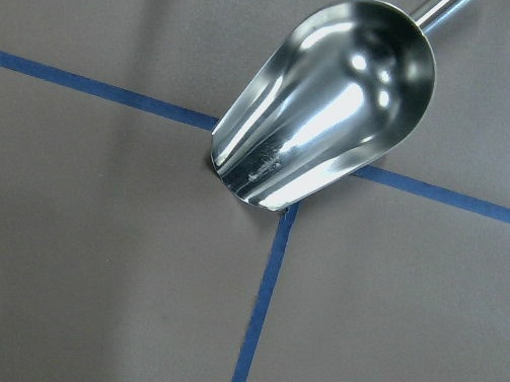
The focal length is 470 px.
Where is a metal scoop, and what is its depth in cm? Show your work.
Position in the image: (344, 89)
Edge pixels: (302, 23), (416, 123)
Span in pixels = sqrt((416 - 302)**2 + (123 - 23)**2) = 152 px
Actual span ~ 9.6 cm
Depth = focal length * actual span / span in pixels = 470 * 9.6 / 152 = 29.7 cm
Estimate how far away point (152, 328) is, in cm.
33.1
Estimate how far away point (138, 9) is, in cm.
32.4
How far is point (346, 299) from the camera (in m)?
0.337
